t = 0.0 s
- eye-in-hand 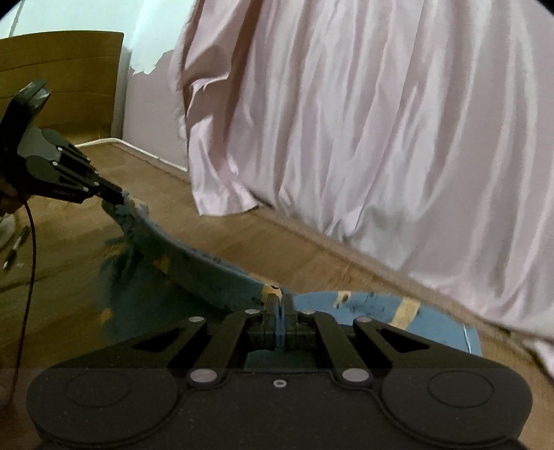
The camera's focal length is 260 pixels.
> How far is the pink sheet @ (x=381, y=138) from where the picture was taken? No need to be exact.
The pink sheet @ (x=381, y=138) sits about 0.43 m away.
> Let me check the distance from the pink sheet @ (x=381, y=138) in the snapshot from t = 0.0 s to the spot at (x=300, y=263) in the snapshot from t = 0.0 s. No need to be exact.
Around 0.27 m.
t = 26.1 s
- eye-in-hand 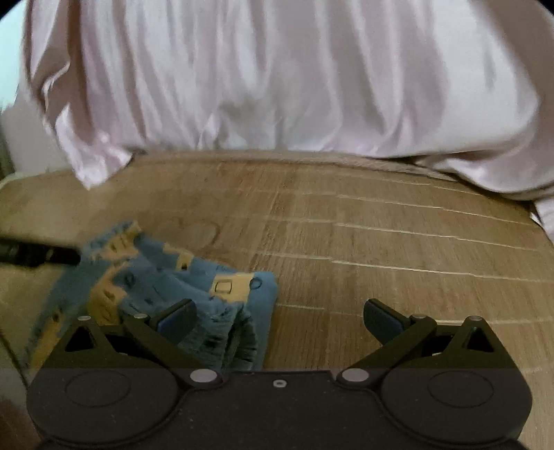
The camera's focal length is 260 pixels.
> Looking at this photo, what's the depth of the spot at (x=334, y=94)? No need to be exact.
I'd say 0.39 m.
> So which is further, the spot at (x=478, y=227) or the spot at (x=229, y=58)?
The spot at (x=229, y=58) is deeper.
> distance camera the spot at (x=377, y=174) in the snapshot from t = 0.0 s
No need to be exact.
The spot at (x=377, y=174) in the snapshot from t = 0.0 s sits about 0.41 m away.
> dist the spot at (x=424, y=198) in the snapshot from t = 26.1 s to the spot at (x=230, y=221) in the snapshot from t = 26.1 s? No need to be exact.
About 0.26 m.
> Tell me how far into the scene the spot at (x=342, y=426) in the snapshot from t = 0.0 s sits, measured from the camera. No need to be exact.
Somewhere near 0.04 m.
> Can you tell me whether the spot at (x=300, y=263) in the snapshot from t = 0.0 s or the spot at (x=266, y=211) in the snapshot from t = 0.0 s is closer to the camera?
The nearer one is the spot at (x=300, y=263) in the snapshot from t = 0.0 s.
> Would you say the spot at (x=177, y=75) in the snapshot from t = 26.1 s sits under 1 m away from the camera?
yes
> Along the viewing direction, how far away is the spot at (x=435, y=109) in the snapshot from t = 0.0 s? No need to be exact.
Depth: 0.30 m.
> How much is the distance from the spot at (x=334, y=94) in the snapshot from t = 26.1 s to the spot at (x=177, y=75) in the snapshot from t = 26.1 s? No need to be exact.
0.32 m or so.
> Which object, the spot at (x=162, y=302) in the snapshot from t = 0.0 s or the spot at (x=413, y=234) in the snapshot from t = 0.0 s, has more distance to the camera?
The spot at (x=413, y=234) in the snapshot from t = 0.0 s is the more distant one.
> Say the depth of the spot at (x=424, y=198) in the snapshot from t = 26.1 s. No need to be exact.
Depth: 0.31 m.
